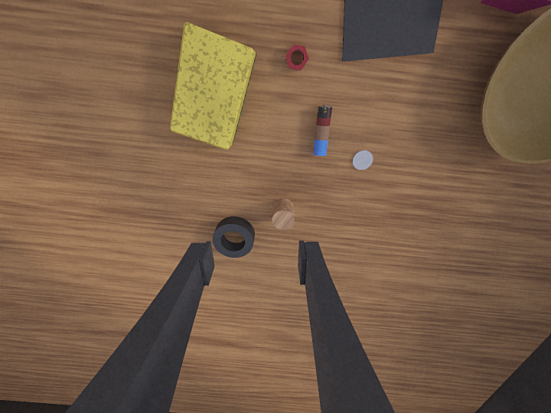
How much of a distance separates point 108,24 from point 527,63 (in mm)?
398

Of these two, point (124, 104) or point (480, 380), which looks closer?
point (124, 104)

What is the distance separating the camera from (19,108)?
26.3 cm

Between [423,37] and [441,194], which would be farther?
[441,194]

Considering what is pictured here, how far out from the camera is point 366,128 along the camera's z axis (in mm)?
265

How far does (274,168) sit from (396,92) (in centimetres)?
15.0

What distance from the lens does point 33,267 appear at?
368mm

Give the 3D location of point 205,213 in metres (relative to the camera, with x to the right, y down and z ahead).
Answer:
(-0.092, 0.009, 0.318)

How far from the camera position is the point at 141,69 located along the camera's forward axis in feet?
0.801

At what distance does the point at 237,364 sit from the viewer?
47.3 centimetres

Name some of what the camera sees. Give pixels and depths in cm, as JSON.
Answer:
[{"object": "sponge", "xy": [210, 86], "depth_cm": 22.4}, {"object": "battery", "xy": [322, 130], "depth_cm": 25.3}, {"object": "tile", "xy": [389, 28], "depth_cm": 22.2}, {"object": "nut", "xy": [304, 56], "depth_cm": 22.7}, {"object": "coin", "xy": [362, 160], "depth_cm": 28.0}, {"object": "cylinder", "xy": [283, 214], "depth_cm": 28.0}]

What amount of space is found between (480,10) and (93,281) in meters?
0.573

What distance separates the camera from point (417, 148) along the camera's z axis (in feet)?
0.900

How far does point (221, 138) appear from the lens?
0.246 metres

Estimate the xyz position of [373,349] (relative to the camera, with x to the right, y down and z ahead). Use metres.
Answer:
(0.179, 0.260, 0.442)

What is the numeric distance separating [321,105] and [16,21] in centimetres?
30.0

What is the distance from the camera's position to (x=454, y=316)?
0.398 meters

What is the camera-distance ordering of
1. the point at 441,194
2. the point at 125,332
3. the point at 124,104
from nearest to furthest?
the point at 124,104, the point at 441,194, the point at 125,332
